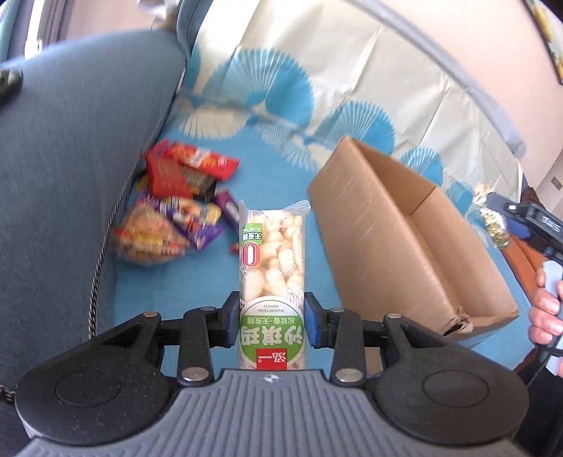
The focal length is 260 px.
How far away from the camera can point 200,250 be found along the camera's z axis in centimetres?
28.0

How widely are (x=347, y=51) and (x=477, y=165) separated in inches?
29.02

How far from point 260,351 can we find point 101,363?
8.4 centimetres

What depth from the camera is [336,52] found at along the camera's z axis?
1.706ft

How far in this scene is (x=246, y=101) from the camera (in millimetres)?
529

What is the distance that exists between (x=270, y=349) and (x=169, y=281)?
0.153m

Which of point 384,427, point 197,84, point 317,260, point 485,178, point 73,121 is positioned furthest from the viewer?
point 485,178

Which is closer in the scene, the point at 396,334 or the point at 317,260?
the point at 396,334

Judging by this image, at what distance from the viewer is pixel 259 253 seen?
144mm

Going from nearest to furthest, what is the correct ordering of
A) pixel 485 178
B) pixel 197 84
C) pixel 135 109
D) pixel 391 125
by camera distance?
pixel 135 109 → pixel 197 84 → pixel 391 125 → pixel 485 178

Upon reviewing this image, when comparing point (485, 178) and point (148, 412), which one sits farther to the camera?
point (485, 178)

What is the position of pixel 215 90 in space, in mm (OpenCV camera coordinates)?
(-130, -317, 502)

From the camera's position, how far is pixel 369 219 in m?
0.310

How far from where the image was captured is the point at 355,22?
0.476 m

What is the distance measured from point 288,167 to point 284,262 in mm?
404

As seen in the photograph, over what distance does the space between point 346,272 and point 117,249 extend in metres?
0.270

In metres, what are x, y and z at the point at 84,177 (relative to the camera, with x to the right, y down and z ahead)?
(-0.120, -0.037, 0.130)

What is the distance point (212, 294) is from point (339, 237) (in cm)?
19.6

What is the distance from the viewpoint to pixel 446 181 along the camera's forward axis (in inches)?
32.77

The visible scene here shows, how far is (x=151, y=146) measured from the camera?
1.159 feet

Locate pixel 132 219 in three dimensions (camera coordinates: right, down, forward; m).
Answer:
(-0.120, -0.014, 0.198)

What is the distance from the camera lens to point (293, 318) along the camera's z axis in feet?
0.431

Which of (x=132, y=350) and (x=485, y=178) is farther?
(x=485, y=178)
